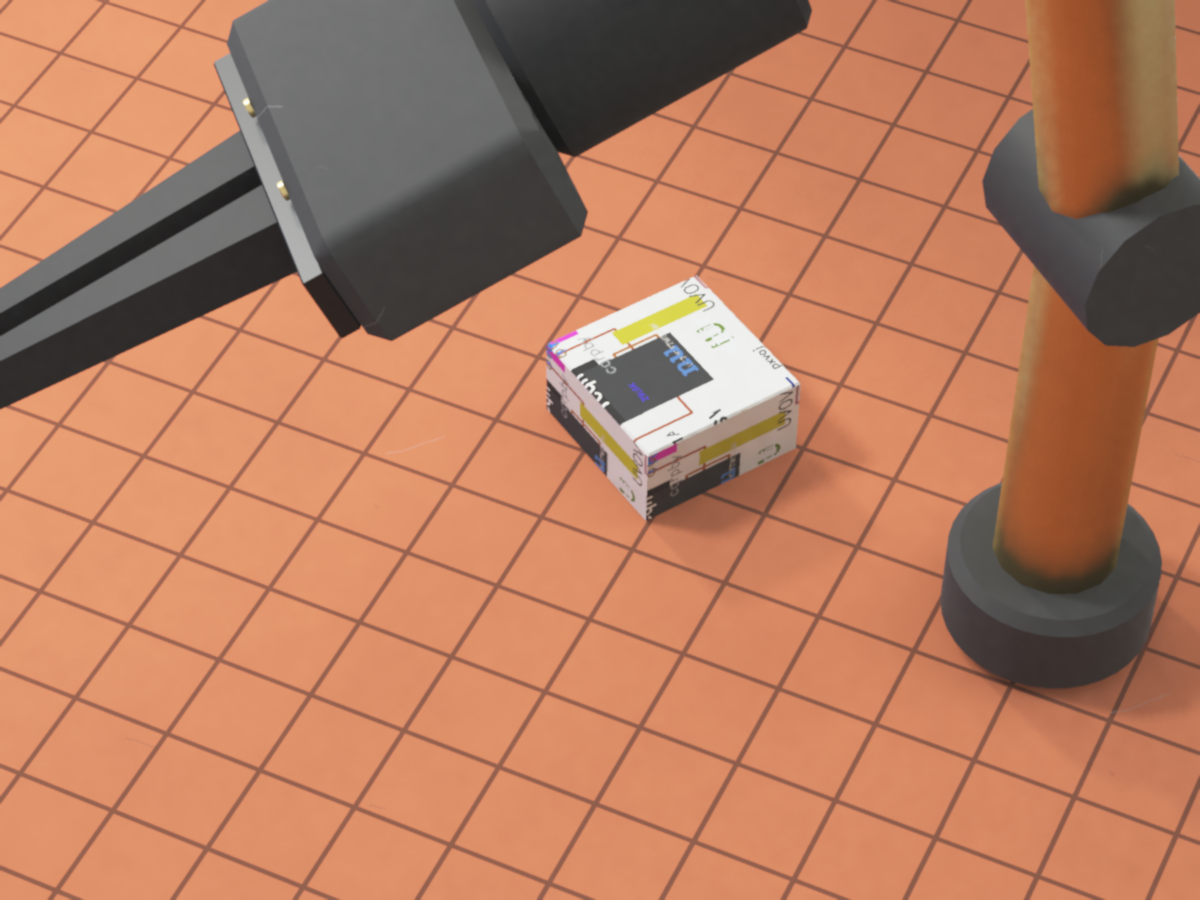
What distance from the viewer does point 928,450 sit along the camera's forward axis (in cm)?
122.9

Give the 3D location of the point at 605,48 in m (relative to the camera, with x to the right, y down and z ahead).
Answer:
(0.001, -0.097, 0.824)

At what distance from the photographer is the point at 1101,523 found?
1116 millimetres

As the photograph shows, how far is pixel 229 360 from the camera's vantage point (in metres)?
1.255

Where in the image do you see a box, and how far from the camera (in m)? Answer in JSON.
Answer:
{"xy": [672, 397], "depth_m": 1.197}

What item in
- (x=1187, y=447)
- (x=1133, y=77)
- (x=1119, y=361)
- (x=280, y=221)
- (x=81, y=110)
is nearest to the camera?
(x=280, y=221)

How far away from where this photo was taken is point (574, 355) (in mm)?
1211

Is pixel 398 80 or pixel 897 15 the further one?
pixel 897 15

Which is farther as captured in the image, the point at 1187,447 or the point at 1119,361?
the point at 1187,447

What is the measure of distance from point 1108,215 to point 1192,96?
371mm

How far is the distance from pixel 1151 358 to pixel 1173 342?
0.662ft

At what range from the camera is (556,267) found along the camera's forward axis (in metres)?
1.291

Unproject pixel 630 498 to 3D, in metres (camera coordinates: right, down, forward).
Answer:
(0.011, 0.017, 1.207)

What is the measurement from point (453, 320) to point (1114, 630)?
28.4cm

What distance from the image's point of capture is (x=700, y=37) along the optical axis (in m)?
0.828

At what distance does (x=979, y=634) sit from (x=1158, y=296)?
166 mm

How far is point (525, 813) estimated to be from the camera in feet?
3.665

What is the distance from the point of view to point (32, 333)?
0.848 metres
